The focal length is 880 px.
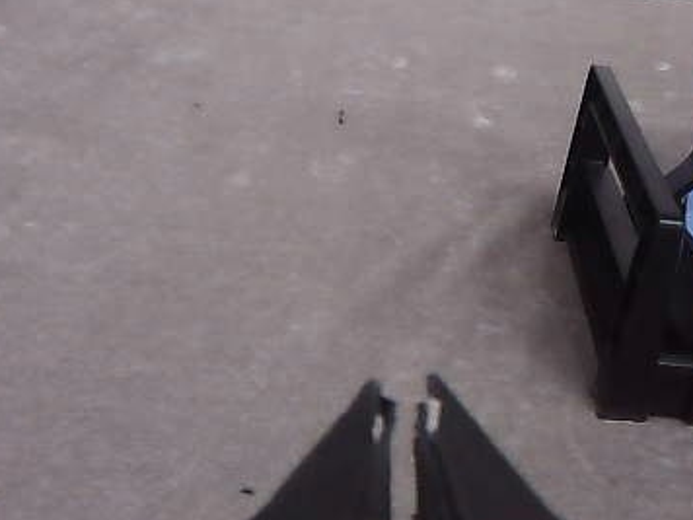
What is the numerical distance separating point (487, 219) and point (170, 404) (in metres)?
0.173

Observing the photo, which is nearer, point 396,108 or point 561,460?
point 561,460

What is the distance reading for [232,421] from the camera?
11.41 inches

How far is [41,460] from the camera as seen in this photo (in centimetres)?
27.3

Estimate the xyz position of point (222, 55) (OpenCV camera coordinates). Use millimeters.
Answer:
(-75, -124, 532)

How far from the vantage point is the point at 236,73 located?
1.687ft

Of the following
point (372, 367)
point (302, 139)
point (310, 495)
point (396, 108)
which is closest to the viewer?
point (310, 495)

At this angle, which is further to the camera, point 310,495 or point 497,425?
point 497,425

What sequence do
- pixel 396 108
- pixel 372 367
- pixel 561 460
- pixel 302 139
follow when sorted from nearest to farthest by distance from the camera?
1. pixel 561 460
2. pixel 372 367
3. pixel 302 139
4. pixel 396 108

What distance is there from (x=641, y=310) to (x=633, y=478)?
0.053 m

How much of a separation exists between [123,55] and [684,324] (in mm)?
358

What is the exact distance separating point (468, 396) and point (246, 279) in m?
0.101

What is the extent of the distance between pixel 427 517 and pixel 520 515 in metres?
0.016

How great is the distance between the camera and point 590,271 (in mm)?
344

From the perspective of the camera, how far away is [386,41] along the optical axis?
0.571 m

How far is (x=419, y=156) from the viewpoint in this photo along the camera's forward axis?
1.465 ft

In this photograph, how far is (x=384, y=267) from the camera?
1.193ft

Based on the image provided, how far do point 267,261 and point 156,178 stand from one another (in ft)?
0.270

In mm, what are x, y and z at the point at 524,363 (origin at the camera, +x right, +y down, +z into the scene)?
(65, 37, 321)

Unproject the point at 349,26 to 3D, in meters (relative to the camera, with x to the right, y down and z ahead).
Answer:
(0.002, -0.158, 0.590)

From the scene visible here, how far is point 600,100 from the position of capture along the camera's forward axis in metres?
0.340

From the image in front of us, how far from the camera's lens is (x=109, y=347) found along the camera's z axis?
315 millimetres
